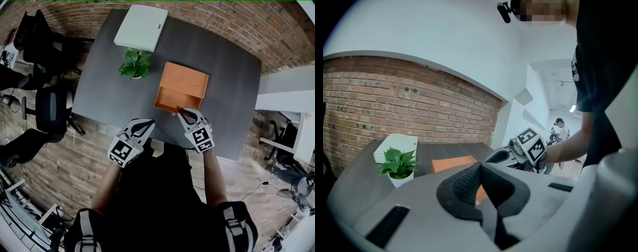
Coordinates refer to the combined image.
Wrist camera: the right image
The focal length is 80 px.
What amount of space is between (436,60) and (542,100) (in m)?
3.289

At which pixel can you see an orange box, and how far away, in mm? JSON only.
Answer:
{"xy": [452, 163], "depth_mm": 381}

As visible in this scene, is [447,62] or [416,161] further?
[447,62]

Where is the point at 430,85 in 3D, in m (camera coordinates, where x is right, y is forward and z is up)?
(-0.437, 0.554, 0.354)

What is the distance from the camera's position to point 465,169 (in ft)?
0.265

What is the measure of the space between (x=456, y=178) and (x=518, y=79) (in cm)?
125.3

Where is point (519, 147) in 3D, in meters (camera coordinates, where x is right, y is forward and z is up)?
(0.120, 0.214, -0.067)

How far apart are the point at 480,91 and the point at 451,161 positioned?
0.812 metres

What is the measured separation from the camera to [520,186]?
4.6 centimetres

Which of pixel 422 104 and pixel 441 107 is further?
pixel 441 107

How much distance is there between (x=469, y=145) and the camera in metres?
0.882

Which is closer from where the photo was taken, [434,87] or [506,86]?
[434,87]

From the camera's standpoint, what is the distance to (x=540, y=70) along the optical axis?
183.1 centimetres

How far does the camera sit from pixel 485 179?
0.086 meters

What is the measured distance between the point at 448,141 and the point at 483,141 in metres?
0.501

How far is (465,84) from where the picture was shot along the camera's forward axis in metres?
0.749

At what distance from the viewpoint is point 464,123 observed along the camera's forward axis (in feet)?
2.772

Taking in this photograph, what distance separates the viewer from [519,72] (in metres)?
0.904
